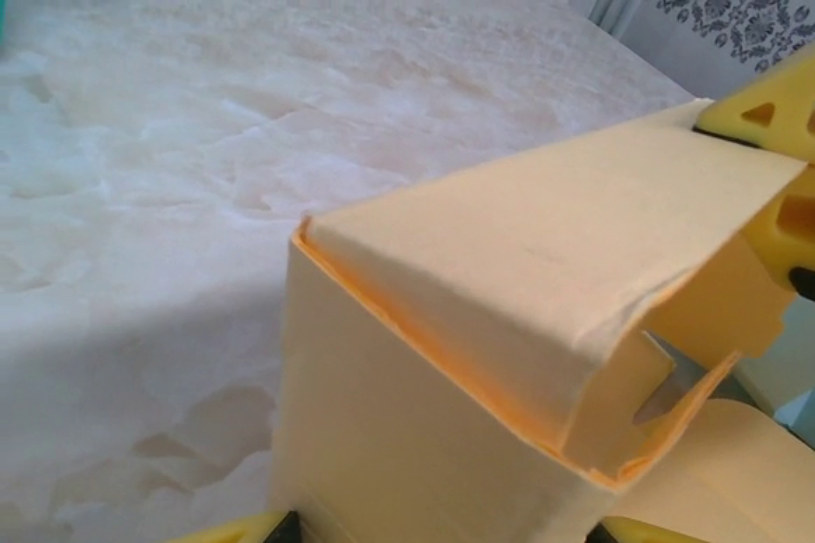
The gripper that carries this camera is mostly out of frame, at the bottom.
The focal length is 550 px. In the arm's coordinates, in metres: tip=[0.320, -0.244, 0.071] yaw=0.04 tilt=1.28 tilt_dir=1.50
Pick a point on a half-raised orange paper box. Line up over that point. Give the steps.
Half-raised orange paper box: pixel (532, 266)
Going straight down, the gripper lands at: (443, 541)
Error right in the image ~ -0.012 m (measured parallel to the ground, though from here the point appears right of the landing spot)
Error up in the image ~ 0.003 m
Image right, in the arm's axes = (cos(yaw), sin(yaw)) = (cos(0.04), sin(0.04)) = (0.999, 0.040)
Image up, in the arm's axes = (-sin(yaw), cos(yaw)) = (-0.040, 0.999)
Move = error right * image right + error up * image up = -0.012 * (0.999, 0.040) + 0.003 * (-0.040, 0.999) = (-0.012, 0.003) m
Goal = tip + move = (0.320, -0.244) + (-0.012, 0.003) = (0.308, -0.241) m
Length of the move = sqrt((-0.012)**2 + 0.003**2) = 0.012 m
Lined up already (within 0.02 m)? 0.012 < 0.02, so yes
